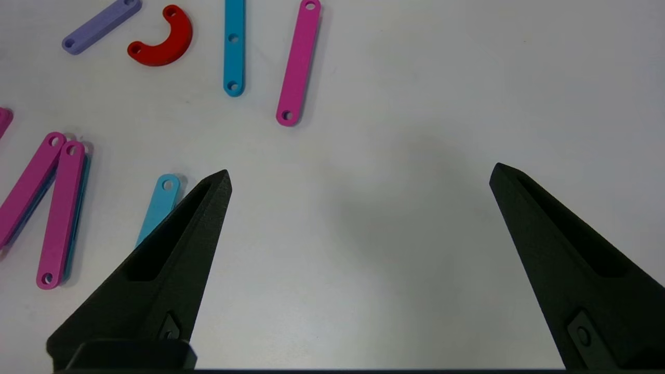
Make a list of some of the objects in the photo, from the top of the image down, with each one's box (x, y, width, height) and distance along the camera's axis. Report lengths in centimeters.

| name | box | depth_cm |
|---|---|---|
| blue plastic strip | [224, 0, 21, 97] | 31.9 |
| magenta plastic strip | [276, 0, 45, 127] | 30.0 |
| purple plastic strip | [62, 0, 80, 55] | 33.3 |
| red curved plastic piece | [127, 5, 66, 61] | 32.6 |
| magenta plastic strip | [0, 108, 13, 30] | 32.2 |
| magenta plastic strip | [0, 132, 66, 116] | 29.7 |
| magenta plastic strip | [36, 140, 49, 149] | 28.6 |
| blue plastic strip | [137, 174, 43, 72] | 28.9 |

